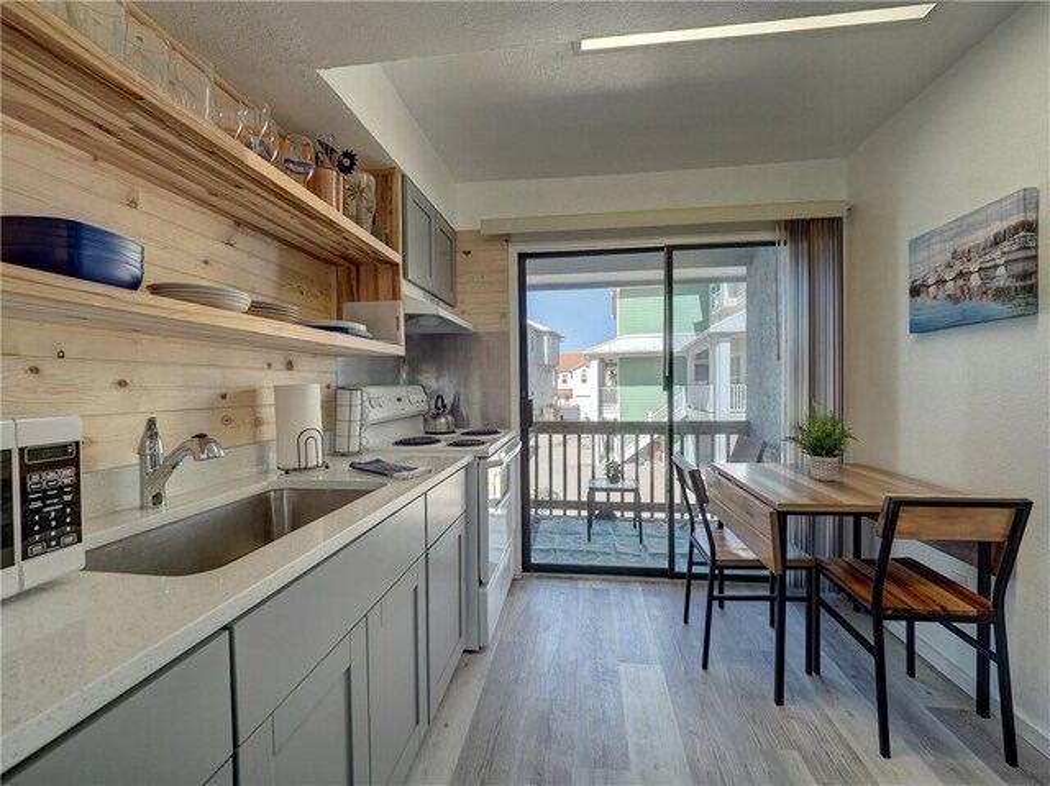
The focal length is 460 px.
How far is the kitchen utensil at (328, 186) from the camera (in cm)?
158.8
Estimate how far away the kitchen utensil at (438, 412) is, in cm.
291.4
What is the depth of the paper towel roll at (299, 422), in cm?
171.3
